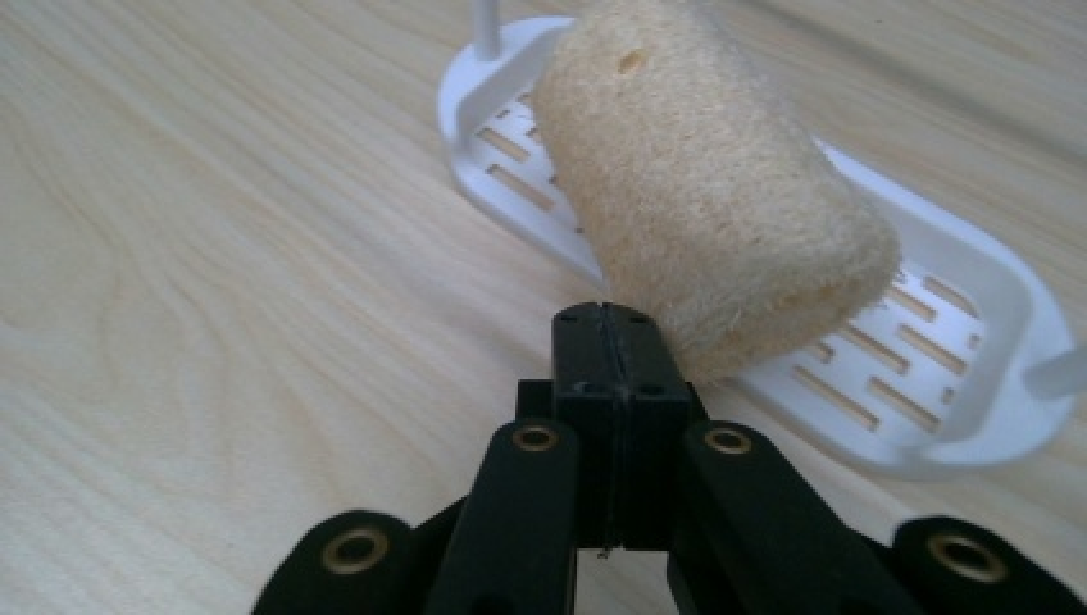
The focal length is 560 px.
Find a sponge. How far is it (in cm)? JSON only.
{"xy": [744, 247], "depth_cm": 10.0}
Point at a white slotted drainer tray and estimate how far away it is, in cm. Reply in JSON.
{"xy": [934, 390], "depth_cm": 13.1}
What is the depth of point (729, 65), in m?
0.098
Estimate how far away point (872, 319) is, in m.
0.139
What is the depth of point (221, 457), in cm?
12.3
